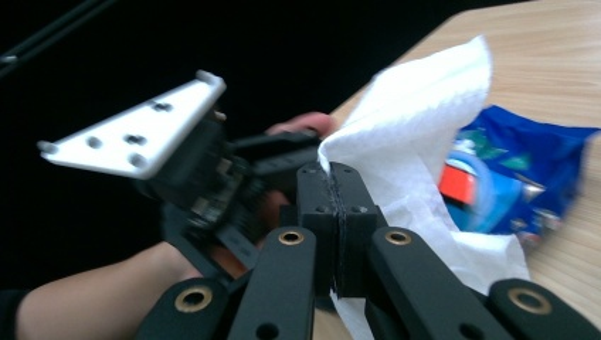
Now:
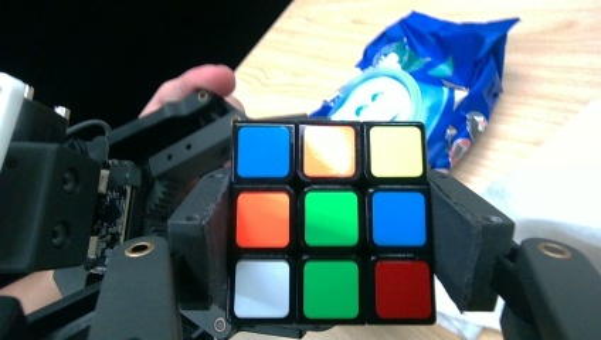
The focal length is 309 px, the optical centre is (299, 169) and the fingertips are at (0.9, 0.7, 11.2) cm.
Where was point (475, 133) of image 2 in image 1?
[546, 231]
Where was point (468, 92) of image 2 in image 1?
[543, 189]
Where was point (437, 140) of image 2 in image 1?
[502, 229]
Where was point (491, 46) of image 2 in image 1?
[571, 149]
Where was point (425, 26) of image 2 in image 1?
[505, 120]
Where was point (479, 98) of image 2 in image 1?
[553, 197]
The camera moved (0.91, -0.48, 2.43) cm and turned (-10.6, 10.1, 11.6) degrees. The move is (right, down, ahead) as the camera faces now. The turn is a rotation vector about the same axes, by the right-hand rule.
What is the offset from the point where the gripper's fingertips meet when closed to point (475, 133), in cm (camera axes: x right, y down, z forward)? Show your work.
Match in image 1: (546, 231)
Lens distortion: small
Without the rotation = (546, 231) rotated by (10.6, -10.1, -11.6) degrees = (467, 130)
Parallax in x = 467 − 475 = -8 px, too small to triangulate
Estimated depth ≈ 19.7 cm
Right of the camera = (x − centre x) × depth ÷ focal length = (475 − 299) × 19.7 ÷ 309 = 11.2 cm
Down from the camera = (y − centre y) × depth ÷ focal length = (133 − 169) × 19.7 ÷ 309 = -2.3 cm
Offset = (right, down, depth) − fingertips = (11.2, -2.3, 19.7) − (0.9, 0.7, 11.2) = (10.3, -3.0, 8.5) cm
Would closing now pinch that exact spot? no
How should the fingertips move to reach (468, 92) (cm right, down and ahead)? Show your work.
Match in image 1: (543, 189)
Lens distortion: small
Without the rotation = (543, 189) rotated by (10.6, -10.1, -11.6) degrees = (462, 93)
Parallax in x = 462 − 468 = -6 px, too small to triangulate
Estimated depth ≈ 20.1 cm
Right of the camera = (x − centre x) × depth ÷ focal length = (468 − 299) × 20.1 ÷ 309 = 11.0 cm
Down from the camera = (y − centre y) × depth ÷ focal length = (92 − 169) × 20.1 ÷ 309 = -5.0 cm
Offset = (right, down, depth) − fingertips = (11.0, -5.0, 20.1) − (0.9, 0.7, 11.2) = (10.1, -5.7, 8.9) cm
Would closing now pinch that exact spot? no
